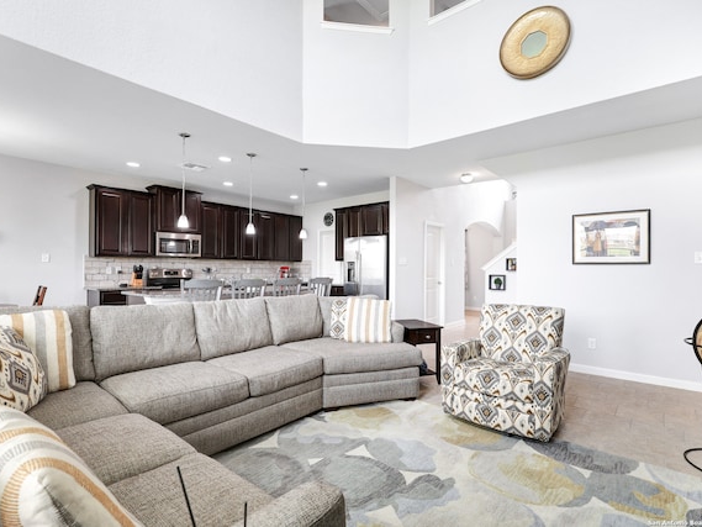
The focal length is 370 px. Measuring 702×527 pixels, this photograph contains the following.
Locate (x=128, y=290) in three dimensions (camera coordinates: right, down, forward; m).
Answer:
(-3.23, 0.40, 5.47)

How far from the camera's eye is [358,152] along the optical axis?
455 cm

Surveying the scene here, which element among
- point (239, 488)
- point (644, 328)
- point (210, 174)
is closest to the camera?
point (239, 488)

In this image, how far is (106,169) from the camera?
5.69m

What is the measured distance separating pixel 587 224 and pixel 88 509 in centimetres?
476

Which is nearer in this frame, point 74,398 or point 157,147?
point 74,398

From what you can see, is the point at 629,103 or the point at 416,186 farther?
the point at 416,186

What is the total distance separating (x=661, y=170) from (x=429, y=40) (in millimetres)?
2804

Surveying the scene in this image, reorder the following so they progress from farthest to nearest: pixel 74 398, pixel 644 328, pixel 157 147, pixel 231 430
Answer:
pixel 157 147 > pixel 644 328 > pixel 231 430 > pixel 74 398

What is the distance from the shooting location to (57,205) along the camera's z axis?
5.42 m

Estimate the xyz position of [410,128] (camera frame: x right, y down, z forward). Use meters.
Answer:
(0.70, -1.58, 4.33)

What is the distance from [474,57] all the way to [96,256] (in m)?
5.74

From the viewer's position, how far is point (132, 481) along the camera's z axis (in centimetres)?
127

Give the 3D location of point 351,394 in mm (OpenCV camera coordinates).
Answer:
(2, 1047, 2969)

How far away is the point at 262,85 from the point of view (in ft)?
12.4

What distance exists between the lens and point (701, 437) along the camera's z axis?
249 centimetres

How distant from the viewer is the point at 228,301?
3.10 meters

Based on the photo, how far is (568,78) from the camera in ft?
10.7

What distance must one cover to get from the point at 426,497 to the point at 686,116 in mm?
4102

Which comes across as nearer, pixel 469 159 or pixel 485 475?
pixel 485 475

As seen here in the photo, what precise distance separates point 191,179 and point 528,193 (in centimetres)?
520

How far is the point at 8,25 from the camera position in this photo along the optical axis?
2.34 meters

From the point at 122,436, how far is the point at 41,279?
5.08 metres
